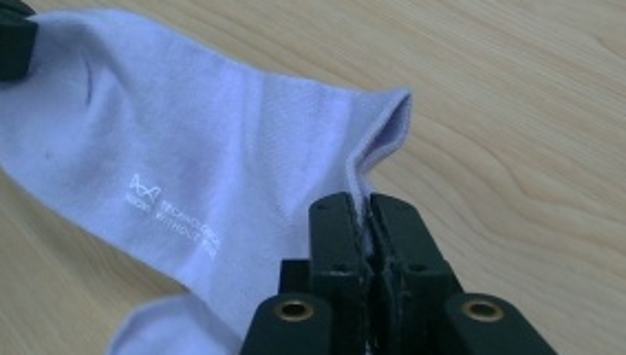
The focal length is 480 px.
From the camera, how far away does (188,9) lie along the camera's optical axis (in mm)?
318

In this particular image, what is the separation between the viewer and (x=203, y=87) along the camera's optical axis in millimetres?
167

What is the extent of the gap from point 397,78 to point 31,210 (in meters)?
0.198

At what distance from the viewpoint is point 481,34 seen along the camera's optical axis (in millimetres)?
268

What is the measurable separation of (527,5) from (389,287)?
9.98 inches

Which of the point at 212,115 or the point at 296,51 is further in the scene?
the point at 296,51

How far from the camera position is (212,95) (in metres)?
0.167

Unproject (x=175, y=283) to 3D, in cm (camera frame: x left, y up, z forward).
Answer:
(5.9, -4.6, 20.4)

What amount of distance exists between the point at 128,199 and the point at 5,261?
100mm

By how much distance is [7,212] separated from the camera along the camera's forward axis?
9.42 inches

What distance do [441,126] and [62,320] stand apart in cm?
19.3

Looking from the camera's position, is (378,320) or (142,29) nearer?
(378,320)

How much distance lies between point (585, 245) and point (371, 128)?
12.2cm

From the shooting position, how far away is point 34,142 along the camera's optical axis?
16.7cm

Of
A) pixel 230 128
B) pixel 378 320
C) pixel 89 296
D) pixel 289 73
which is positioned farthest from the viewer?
pixel 289 73

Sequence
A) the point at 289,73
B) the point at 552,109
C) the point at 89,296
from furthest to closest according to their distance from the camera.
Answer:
the point at 289,73, the point at 552,109, the point at 89,296

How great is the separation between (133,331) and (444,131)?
6.51 inches

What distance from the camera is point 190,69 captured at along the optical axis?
16.8 centimetres

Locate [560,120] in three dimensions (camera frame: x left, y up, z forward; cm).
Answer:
(-11.8, 2.7, 22.7)

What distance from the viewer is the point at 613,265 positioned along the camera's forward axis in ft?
0.601

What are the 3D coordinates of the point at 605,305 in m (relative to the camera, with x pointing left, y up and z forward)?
(-0.109, -0.048, 0.175)

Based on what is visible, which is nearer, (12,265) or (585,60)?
(12,265)

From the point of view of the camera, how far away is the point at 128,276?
20.9cm
